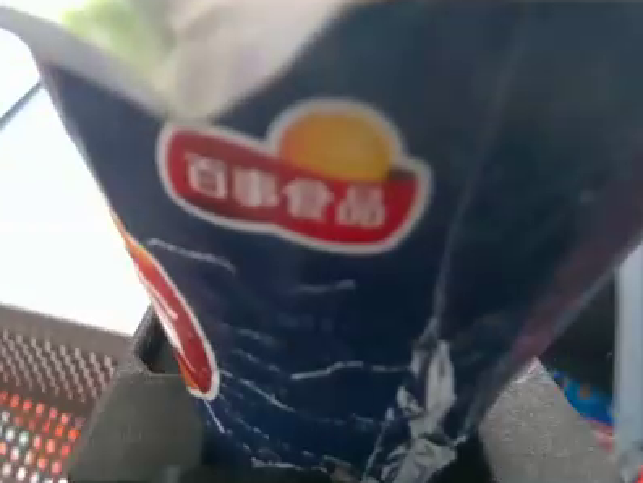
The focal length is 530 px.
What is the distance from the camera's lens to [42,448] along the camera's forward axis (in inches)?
13.27

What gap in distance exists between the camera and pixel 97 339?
1.014 ft

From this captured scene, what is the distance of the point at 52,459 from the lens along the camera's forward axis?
332 millimetres

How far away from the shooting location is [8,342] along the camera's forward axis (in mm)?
326

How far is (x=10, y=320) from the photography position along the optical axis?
0.317 metres
